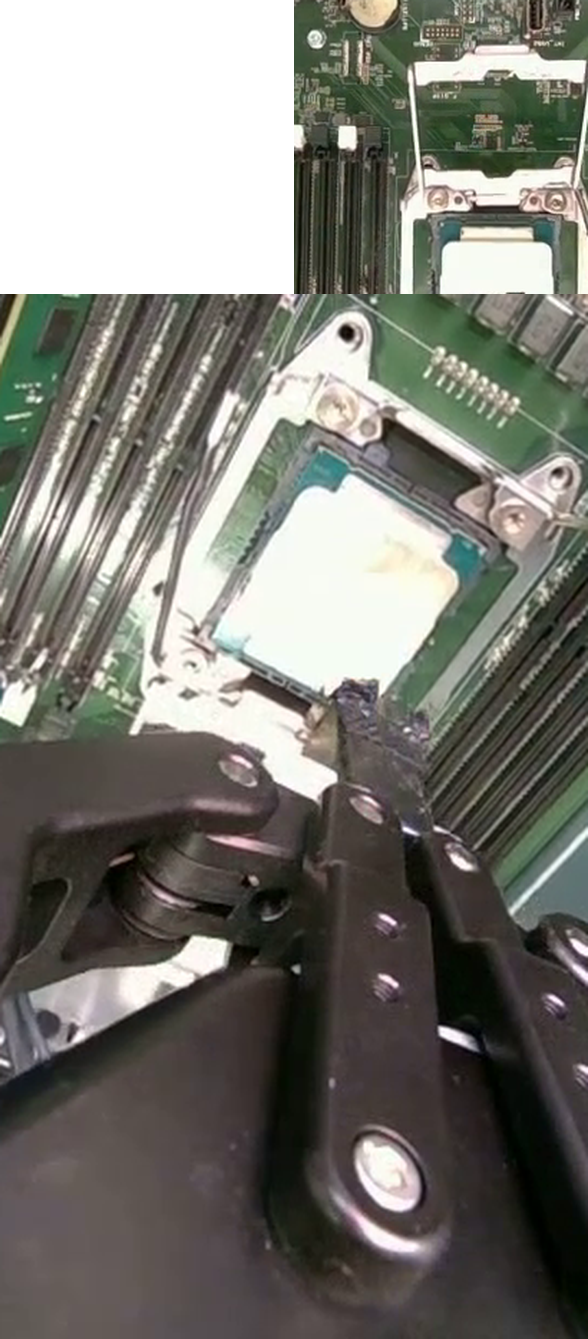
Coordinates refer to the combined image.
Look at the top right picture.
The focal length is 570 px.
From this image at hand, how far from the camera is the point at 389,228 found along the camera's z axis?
0.233 m

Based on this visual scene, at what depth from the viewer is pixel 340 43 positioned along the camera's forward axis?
0.233 metres

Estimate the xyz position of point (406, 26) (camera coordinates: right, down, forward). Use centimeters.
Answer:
(-1.4, -5.0, 23.2)

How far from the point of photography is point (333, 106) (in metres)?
0.233

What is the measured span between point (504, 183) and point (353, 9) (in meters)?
0.091

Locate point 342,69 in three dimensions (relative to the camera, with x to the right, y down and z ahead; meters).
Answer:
(-0.040, -0.032, 0.233)

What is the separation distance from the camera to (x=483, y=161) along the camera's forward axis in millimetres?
232

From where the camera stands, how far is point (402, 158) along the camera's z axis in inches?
9.16

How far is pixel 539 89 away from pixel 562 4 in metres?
0.035

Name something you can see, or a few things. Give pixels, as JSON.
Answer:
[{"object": "thin silver square-framed cpu cover", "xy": [499, 68]}]

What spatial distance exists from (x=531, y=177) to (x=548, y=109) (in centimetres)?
3.0

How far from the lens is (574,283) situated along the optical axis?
9.05 inches

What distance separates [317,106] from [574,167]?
4.19 inches

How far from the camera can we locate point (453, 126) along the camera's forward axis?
0.232m

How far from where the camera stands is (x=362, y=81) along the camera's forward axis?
23.3 centimetres
